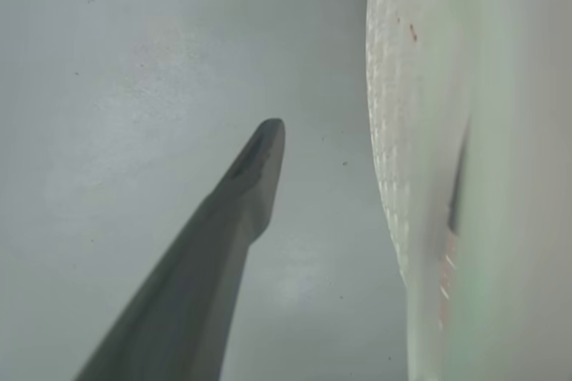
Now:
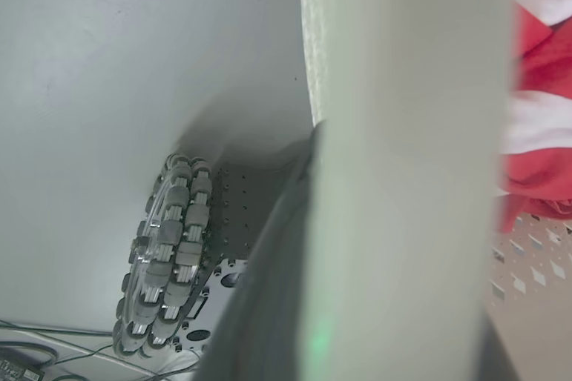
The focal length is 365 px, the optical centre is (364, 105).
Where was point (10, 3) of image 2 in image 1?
[44, 323]
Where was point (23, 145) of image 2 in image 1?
out of view
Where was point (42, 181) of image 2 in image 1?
out of view
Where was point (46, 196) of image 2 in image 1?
out of view
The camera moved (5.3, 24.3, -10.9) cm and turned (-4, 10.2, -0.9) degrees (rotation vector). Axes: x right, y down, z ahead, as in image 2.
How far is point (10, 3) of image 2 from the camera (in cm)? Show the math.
Match in image 1: (44, 323)
Lens distortion: too large to triangulate
Estimated depth ≈ 33.4 cm
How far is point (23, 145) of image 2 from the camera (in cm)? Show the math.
Match in image 1: out of view, so can't triangulate
Estimated depth ≈ 39.8 cm
